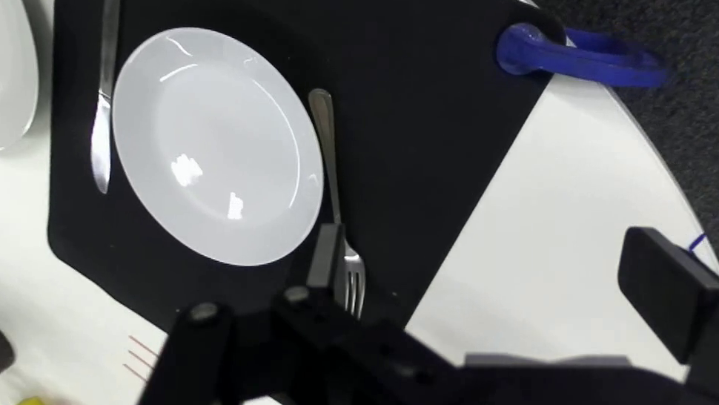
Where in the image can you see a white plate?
(219, 146)
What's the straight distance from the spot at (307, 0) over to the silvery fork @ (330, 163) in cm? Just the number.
11.4
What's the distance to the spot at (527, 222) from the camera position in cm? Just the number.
33.7
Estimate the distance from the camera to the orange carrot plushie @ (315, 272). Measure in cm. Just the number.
Orange carrot plushie not visible.
